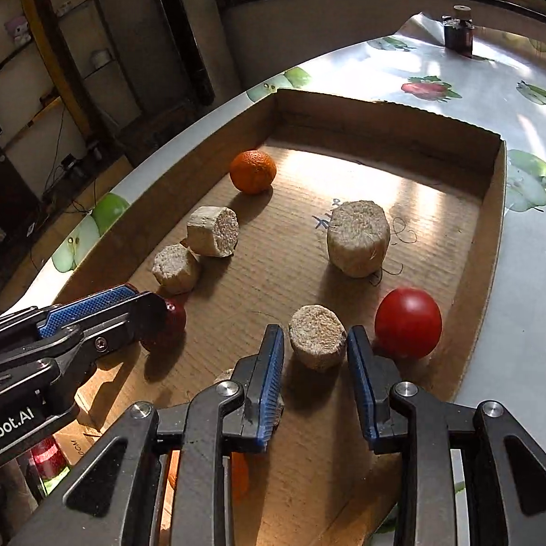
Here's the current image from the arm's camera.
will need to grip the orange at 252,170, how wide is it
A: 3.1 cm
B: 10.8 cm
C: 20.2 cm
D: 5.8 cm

A

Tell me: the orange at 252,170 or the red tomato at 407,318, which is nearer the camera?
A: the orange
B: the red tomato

B

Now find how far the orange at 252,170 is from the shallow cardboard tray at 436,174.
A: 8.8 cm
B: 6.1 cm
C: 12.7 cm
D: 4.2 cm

C

